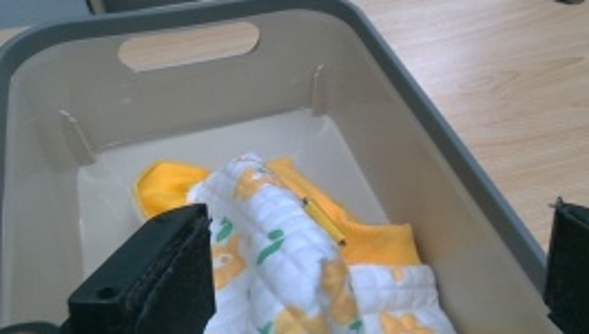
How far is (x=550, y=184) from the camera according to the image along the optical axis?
313mm

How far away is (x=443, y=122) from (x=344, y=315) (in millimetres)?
107

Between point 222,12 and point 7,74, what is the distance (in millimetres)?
116

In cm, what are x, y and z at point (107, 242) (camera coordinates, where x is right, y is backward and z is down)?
(-10.5, -27.7, 4.3)

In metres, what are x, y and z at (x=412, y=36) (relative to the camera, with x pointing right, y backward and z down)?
(0.107, -0.434, -0.116)

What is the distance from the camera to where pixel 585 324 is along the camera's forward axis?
80 millimetres

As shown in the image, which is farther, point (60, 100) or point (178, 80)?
point (178, 80)

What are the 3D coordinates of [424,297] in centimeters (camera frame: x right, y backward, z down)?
(6.4, -22.8, 6.4)

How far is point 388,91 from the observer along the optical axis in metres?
0.259

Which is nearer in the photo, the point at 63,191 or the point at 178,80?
the point at 63,191

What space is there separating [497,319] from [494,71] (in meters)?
0.265

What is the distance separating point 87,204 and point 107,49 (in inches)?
3.57

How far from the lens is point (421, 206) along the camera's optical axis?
0.796 feet

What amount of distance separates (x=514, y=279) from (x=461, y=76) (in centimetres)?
25.0

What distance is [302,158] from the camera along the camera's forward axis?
1.063 ft

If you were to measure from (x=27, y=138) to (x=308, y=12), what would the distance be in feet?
0.564

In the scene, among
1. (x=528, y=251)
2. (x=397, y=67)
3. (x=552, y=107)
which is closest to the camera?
(x=528, y=251)

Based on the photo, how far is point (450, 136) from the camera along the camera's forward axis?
8.44 inches

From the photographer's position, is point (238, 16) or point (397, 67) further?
point (238, 16)

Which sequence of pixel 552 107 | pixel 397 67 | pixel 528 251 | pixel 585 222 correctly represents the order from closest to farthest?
1. pixel 585 222
2. pixel 528 251
3. pixel 397 67
4. pixel 552 107

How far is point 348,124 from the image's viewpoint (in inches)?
12.76

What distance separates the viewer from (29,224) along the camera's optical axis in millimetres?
214

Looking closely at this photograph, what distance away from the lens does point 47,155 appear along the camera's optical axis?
272 mm
